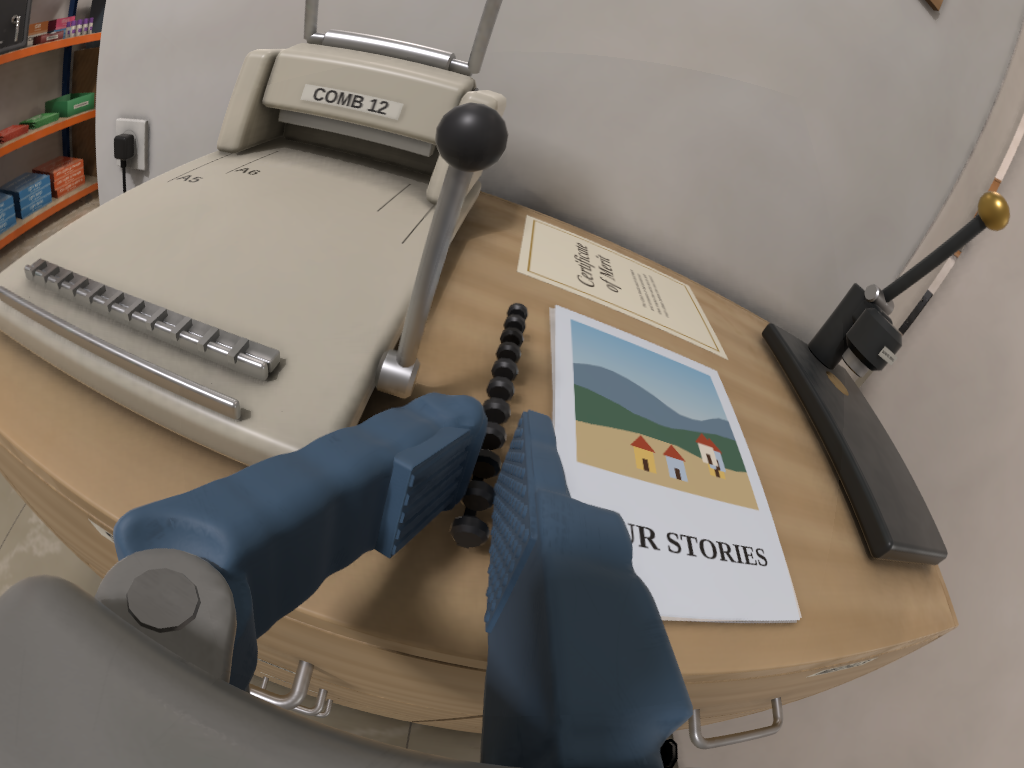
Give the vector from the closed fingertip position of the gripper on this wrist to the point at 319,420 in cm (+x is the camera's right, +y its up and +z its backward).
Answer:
(-6.3, 1.0, 1.0)

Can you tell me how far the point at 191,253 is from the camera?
0.547 feet

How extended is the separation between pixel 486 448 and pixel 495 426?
10 millimetres

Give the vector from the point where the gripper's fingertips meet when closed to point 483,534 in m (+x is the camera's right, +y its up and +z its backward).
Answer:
(-0.007, -0.022, 0.023)

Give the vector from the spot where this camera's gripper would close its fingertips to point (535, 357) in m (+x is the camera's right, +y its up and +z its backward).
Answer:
(0.016, 0.038, -0.105)

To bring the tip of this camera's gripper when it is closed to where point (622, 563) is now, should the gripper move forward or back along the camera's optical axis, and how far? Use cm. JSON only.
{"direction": "back", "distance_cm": 7.1}

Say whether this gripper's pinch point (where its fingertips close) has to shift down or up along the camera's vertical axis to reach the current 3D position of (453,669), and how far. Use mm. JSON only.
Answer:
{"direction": "down", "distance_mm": 87}

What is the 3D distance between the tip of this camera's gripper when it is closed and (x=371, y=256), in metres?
0.141

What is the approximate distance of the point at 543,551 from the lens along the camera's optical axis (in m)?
0.069

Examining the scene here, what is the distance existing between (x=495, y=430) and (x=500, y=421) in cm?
1.5

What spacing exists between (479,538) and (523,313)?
14.3cm

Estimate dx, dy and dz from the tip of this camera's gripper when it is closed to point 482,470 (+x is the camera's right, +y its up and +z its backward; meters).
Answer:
(-0.008, -0.008, -0.001)

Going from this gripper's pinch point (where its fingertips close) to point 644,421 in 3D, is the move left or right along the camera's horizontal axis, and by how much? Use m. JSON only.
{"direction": "right", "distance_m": 0.079}

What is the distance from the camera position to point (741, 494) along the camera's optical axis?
220mm

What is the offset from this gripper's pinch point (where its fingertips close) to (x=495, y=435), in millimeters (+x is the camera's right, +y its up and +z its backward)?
(-4, 3, -10)

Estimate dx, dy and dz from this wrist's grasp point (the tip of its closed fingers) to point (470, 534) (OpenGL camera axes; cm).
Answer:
(-1.0, -2.2, 2.4)

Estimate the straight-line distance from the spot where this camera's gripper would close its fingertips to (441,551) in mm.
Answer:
45

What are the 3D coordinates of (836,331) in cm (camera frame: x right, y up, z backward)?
(37.4, 6.1, -38.6)

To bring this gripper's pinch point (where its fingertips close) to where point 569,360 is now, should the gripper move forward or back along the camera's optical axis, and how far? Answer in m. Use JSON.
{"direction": "forward", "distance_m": 0.110}

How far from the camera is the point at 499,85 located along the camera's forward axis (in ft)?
1.258
